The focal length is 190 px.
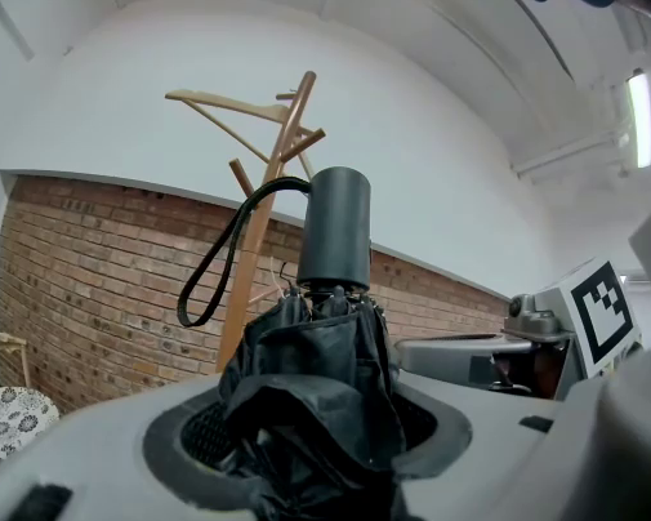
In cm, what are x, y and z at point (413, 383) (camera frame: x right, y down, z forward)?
(4.6, 6.2, 8.5)

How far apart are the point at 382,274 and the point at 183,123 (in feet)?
3.53

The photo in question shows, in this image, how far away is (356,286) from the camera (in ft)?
0.30

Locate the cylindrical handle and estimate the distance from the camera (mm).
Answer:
[335,223], 95 mm

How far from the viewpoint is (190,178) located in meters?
0.56

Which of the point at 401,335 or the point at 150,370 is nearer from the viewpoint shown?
the point at 150,370

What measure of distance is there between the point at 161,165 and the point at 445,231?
1286mm

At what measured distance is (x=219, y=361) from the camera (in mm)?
275

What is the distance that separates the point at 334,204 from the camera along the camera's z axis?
0.10m

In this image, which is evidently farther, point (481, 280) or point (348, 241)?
point (481, 280)

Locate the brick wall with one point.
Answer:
(89, 280)

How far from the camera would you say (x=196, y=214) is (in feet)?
2.20

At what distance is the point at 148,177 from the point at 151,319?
0.53 m

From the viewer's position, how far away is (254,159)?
64.0 centimetres

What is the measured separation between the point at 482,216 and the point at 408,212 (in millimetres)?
737

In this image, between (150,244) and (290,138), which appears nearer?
(290,138)

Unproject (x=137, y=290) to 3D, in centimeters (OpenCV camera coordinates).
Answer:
(-72.9, 10.7, 55.6)

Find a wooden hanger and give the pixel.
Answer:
(226,103)

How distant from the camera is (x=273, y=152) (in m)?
0.34

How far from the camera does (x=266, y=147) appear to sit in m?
0.66
